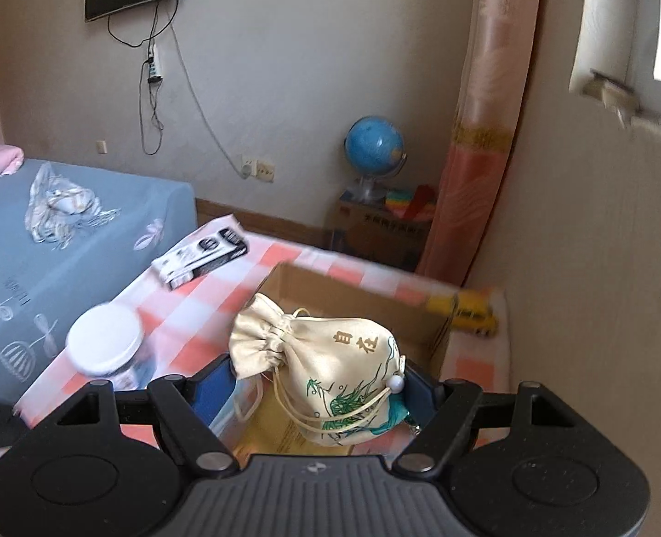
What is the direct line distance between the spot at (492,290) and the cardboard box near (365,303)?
About 28.9 centimetres.
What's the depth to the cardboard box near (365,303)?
About 42.6 centimetres.
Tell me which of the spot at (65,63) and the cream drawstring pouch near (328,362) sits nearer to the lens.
The cream drawstring pouch near (328,362).
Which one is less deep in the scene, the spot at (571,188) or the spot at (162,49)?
The spot at (571,188).
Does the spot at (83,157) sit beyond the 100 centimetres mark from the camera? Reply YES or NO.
YES.
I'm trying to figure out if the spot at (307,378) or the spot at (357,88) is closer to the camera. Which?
The spot at (307,378).
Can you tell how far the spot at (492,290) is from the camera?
About 57.1 centimetres.
